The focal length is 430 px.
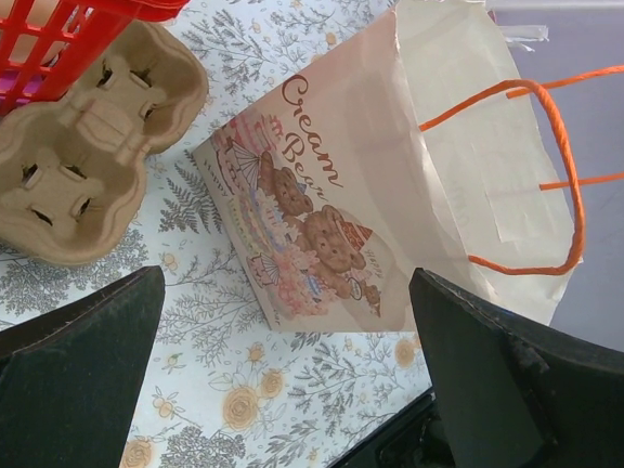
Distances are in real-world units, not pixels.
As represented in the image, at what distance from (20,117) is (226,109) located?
8.82 inches

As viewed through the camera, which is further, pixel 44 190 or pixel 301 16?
pixel 301 16

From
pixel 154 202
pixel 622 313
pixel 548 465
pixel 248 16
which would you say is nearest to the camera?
pixel 548 465

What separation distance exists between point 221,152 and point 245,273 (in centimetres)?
13.3

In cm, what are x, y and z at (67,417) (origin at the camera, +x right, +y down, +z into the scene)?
(-5.0, 3.8, 8.5)

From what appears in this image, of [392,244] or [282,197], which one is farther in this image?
[282,197]

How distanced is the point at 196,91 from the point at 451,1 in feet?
0.709

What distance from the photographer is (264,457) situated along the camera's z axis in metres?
0.431

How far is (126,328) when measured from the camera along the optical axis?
11.4cm

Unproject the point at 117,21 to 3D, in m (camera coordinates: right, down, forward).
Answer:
(-0.096, -0.105, 0.201)

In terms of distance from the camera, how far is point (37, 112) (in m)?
0.282

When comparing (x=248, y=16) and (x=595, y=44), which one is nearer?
(x=248, y=16)

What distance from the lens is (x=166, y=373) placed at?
0.379m

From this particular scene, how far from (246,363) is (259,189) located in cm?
18.4

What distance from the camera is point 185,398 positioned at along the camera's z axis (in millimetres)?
388

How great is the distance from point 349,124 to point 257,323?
0.263m

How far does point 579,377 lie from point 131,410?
11.2 cm

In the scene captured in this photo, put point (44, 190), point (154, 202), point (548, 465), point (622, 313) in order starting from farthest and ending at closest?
1. point (622, 313)
2. point (154, 202)
3. point (44, 190)
4. point (548, 465)

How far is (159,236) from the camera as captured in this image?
1.295 feet

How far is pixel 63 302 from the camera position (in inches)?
13.16

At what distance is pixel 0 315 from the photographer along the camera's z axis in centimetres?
30.6

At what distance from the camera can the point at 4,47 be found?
0.212 metres

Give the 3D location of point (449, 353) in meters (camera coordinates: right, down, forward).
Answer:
(0.037, 0.032, 0.116)
